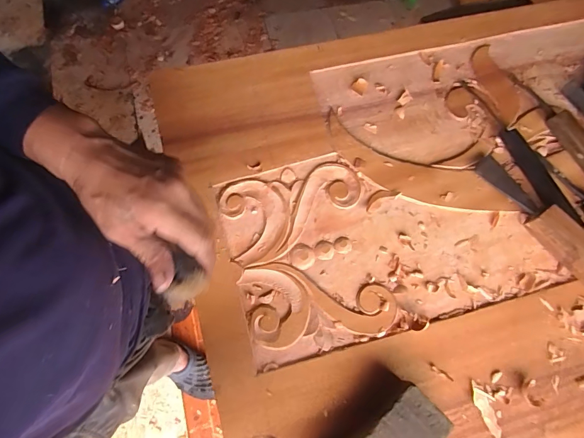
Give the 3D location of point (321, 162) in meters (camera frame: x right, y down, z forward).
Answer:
(0.038, -0.073, 0.486)

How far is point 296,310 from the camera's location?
0.428 m

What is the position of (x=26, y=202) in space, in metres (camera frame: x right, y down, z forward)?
(-0.208, -0.013, 0.293)

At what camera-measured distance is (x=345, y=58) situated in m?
0.541

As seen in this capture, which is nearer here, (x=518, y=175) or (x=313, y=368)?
(x=313, y=368)

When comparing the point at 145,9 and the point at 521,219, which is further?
the point at 145,9

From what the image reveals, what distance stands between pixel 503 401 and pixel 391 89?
40.8 centimetres

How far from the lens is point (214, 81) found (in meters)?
0.512

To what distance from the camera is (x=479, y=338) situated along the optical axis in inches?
16.95

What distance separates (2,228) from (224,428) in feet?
0.905

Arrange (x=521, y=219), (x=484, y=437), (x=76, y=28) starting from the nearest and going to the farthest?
(x=484, y=437), (x=521, y=219), (x=76, y=28)

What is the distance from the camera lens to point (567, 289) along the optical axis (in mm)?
454

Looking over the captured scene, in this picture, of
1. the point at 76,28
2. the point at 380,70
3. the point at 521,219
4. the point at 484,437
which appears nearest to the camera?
the point at 484,437

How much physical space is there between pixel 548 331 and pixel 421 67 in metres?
0.381

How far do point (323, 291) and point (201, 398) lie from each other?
957mm

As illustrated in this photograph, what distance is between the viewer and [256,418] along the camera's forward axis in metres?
0.388

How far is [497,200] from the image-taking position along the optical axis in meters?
0.484

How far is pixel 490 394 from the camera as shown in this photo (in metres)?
0.410

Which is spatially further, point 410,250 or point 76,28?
point 76,28

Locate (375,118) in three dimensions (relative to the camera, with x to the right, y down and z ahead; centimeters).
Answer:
(11.4, -13.7, 51.7)

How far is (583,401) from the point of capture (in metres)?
0.414

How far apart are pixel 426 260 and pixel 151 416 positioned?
111.0 centimetres

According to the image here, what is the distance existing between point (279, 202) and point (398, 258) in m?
0.159
